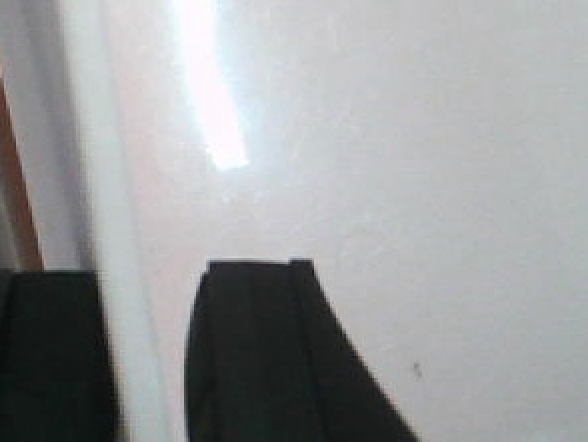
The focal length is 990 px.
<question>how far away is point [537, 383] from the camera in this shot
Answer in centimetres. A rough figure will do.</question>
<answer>about 23 centimetres</answer>
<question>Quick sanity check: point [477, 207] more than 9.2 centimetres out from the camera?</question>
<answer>yes</answer>
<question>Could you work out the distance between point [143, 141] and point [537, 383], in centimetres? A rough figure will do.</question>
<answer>about 10 centimetres</answer>
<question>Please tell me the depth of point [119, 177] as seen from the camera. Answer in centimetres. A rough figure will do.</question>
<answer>about 10 centimetres</answer>
